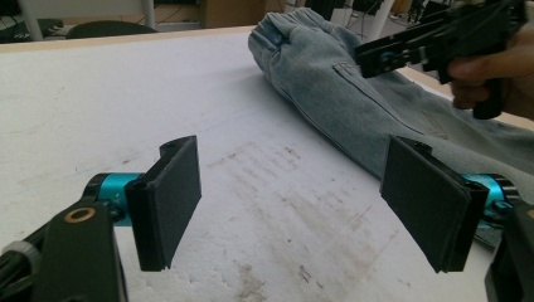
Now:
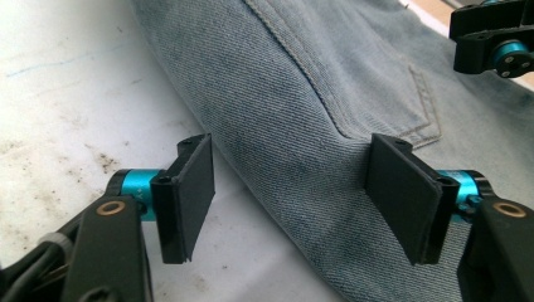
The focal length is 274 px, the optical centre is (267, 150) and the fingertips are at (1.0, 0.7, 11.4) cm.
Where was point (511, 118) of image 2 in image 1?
[492, 137]
